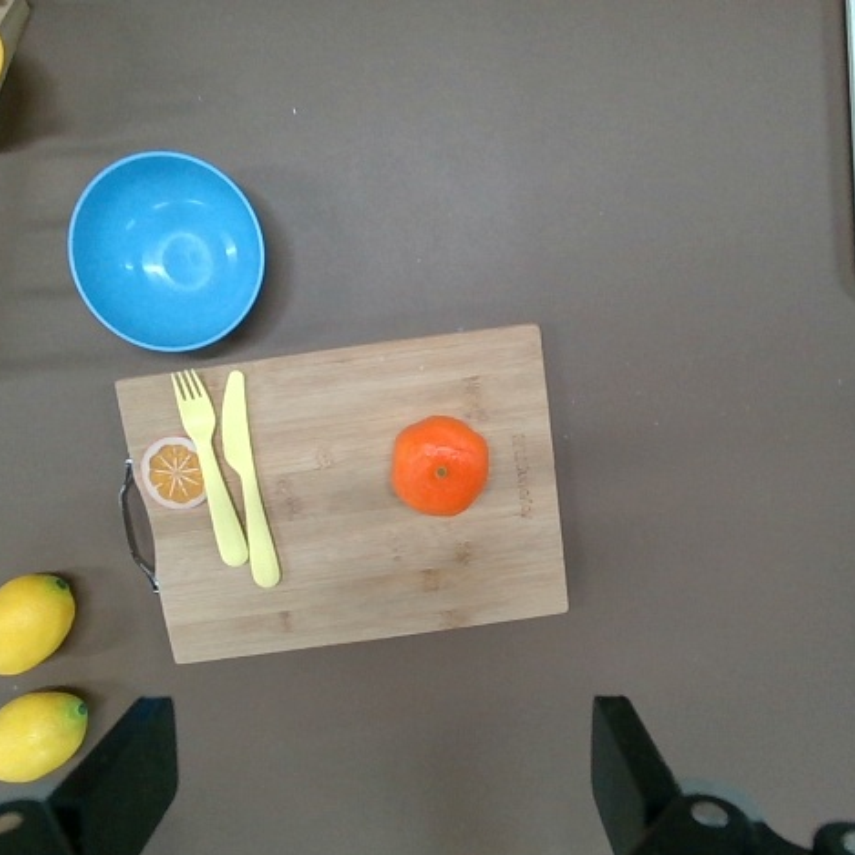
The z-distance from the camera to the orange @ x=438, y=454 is 20 in.
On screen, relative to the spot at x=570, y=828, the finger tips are higher.
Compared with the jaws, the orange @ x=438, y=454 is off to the right.
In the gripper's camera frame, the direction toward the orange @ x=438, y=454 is up.
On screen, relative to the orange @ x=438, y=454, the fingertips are lower.
